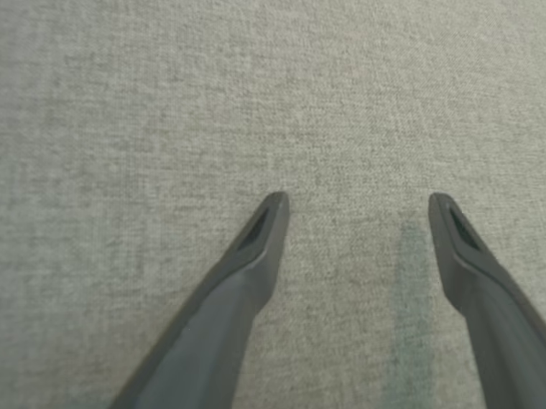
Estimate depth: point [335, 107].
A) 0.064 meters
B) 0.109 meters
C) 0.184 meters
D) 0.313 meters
B
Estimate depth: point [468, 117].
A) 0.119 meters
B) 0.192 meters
A
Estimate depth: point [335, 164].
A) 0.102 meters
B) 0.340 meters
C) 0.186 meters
A
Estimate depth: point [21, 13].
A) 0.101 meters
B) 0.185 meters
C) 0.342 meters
A
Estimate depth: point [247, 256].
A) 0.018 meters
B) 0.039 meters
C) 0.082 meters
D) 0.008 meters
C
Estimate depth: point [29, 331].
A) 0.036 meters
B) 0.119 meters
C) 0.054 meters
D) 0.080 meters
D
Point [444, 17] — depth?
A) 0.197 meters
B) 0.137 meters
B
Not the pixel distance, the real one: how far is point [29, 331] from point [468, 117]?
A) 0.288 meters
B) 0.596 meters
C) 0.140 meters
C
